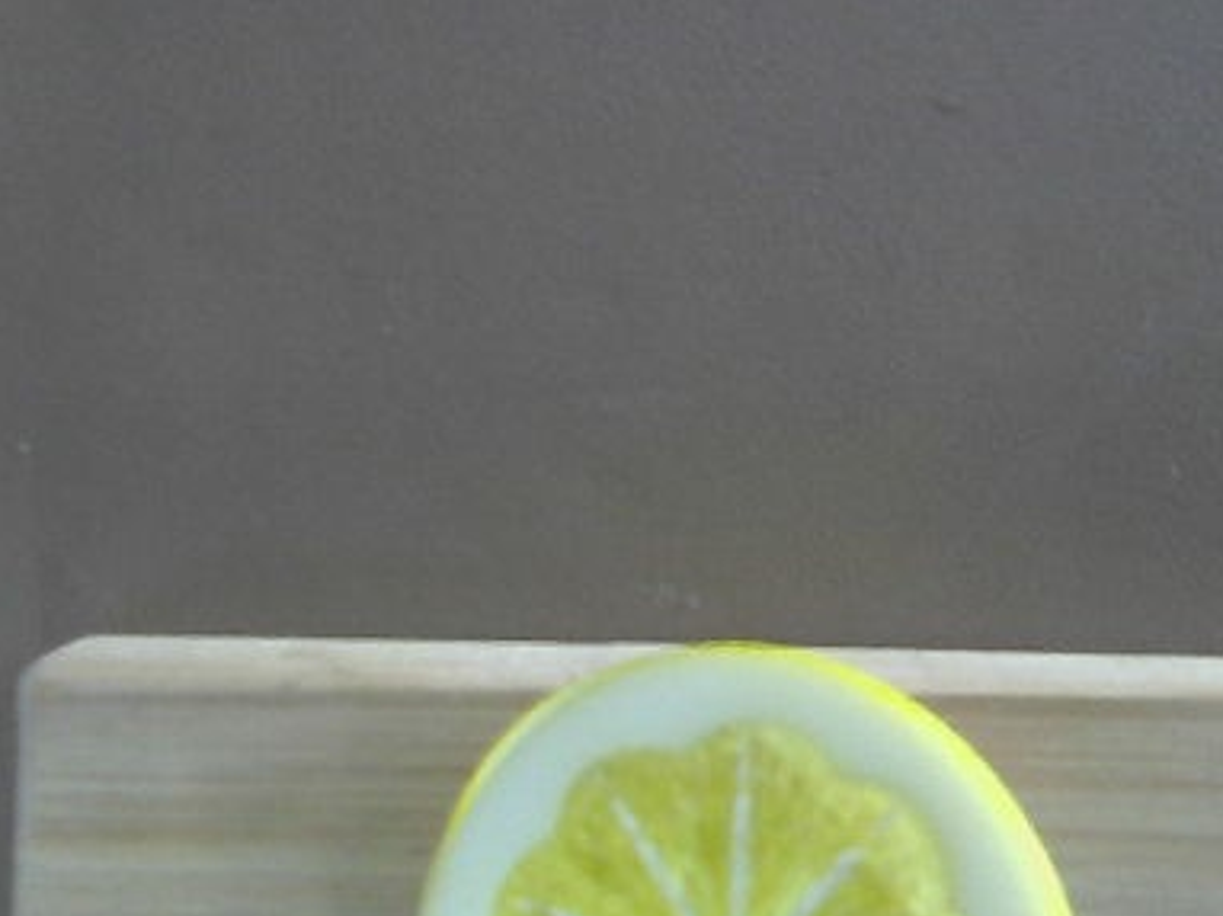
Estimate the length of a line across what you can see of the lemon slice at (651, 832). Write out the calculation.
Physical span ≈ 5.0 cm
Endpoints: (446, 832), (1032, 832)
Apparent span = 1032 − 446 = 586 px
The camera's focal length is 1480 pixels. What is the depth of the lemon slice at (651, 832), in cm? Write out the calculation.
Depth = focal length × physical span ÷ apparent span = 1480 × 5.0 ÷ 586 = 12.6 cm
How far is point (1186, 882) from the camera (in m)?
0.156
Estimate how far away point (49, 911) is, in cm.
16.5
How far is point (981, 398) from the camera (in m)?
0.177
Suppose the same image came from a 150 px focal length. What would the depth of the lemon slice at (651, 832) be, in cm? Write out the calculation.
Depth = focal length × physical span ÷ apparent span = 150 × 5.0 ÷ 586 = 1.3 cm
